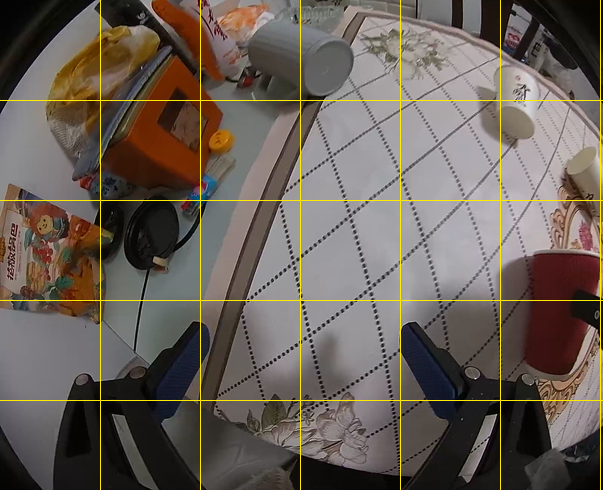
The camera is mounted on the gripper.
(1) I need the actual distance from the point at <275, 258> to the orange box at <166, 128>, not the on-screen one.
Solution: 17.0 centimeters.
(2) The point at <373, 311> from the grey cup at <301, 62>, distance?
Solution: 24.1 centimeters.
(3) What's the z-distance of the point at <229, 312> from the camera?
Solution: 20.8 centimeters.
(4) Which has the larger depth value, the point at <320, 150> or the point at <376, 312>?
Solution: The point at <320, 150>.
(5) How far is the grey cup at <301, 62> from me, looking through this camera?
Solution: 16.7 centimeters.
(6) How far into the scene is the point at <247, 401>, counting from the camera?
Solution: 19.0 centimeters.
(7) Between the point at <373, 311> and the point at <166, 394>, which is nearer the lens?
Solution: The point at <166, 394>.
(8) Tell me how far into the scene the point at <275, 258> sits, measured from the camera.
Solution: 20.6 centimeters.
